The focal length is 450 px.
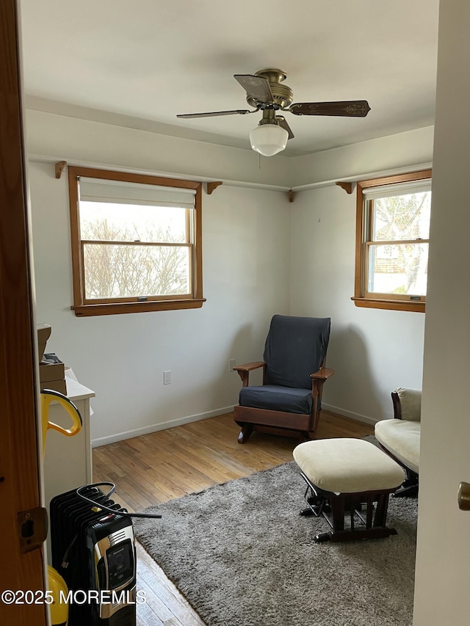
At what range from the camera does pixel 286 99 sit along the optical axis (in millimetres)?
2682

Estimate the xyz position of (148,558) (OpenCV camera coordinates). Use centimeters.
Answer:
(-43, 122, 226)

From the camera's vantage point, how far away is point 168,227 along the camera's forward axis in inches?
157

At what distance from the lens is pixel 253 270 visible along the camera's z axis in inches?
180

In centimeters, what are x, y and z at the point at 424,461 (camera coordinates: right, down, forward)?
(50, 39, 121)

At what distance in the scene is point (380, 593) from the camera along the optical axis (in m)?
1.99

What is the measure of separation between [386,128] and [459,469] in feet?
10.8

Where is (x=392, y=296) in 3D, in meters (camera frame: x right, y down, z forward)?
(1.38, -0.14, 3.99)

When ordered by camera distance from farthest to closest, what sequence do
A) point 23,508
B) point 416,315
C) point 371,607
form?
1. point 416,315
2. point 371,607
3. point 23,508

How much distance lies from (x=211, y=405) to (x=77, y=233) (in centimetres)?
202

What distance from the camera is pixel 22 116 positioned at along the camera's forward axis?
65 centimetres

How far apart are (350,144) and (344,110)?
6.53 feet

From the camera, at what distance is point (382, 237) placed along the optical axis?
13.3 ft

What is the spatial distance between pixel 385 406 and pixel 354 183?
204cm

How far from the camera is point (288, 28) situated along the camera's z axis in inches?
83.7

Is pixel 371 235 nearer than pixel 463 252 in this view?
No

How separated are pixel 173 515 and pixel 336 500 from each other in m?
0.94

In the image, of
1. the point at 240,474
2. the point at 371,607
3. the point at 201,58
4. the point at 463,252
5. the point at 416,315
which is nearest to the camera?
the point at 463,252

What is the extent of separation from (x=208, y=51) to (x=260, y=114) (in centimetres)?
104

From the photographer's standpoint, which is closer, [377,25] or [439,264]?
[439,264]

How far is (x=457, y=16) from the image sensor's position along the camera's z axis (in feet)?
3.45

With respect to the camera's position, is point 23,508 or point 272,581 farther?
point 272,581

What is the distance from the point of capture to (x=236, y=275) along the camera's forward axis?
4.45 m
